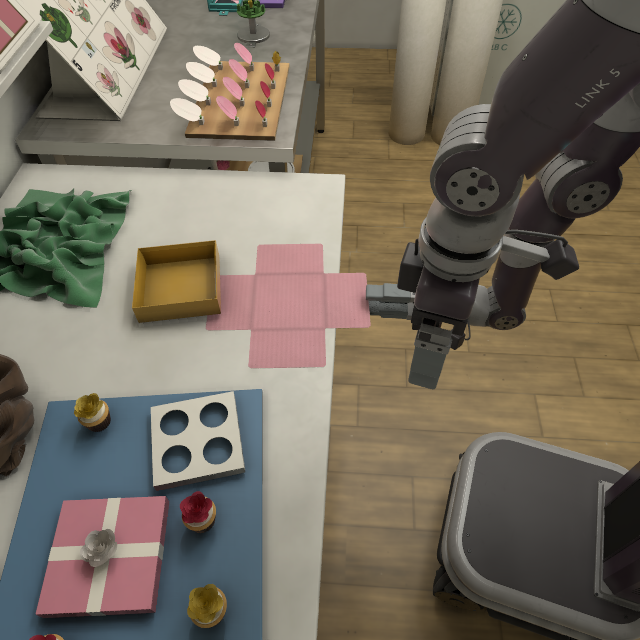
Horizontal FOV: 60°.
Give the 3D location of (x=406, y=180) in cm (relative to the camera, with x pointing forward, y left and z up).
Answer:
(239.2, -37.6, 60.7)

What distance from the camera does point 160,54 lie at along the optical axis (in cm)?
137.3

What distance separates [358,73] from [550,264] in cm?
278.4

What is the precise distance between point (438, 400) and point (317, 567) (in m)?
1.113

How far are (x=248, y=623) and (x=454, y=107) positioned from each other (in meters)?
2.248

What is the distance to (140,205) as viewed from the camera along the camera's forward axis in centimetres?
110.3

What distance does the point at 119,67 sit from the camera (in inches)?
48.57

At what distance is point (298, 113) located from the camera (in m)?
1.209

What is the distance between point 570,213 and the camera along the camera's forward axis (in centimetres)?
71.5

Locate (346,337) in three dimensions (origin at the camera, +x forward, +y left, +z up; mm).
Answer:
(1883, -91, -60)

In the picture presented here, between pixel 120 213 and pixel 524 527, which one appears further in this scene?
pixel 524 527

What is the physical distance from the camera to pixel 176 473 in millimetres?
735

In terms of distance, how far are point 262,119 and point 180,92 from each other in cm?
23.8

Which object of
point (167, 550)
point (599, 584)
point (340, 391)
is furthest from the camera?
point (340, 391)

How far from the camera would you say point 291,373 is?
0.858m

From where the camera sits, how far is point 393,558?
4.743 ft

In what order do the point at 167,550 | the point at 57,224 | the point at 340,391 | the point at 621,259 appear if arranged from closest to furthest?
the point at 167,550 → the point at 57,224 → the point at 340,391 → the point at 621,259

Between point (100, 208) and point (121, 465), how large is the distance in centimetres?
55.9

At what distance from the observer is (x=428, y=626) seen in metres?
1.349

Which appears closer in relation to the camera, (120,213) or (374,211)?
(120,213)

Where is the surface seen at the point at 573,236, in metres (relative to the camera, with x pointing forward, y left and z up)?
(2.172, -1.001, 0.330)

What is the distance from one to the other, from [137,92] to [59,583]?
1.045m
